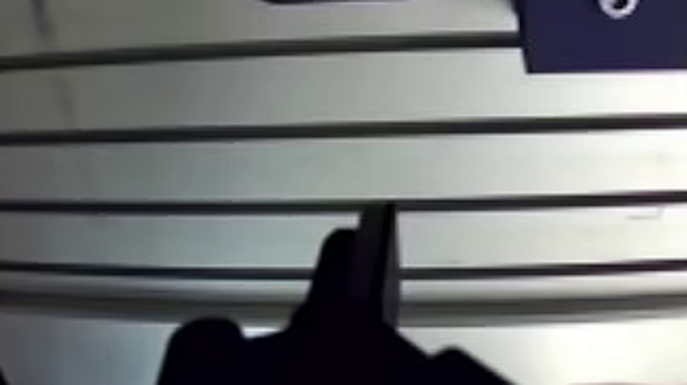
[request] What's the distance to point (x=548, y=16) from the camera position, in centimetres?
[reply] 32.6 centimetres, roughly.
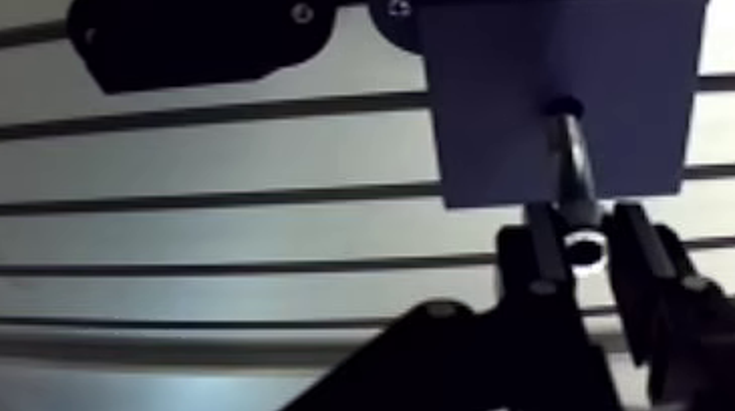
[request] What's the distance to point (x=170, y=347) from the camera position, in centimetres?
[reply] 45.1 centimetres, roughly.
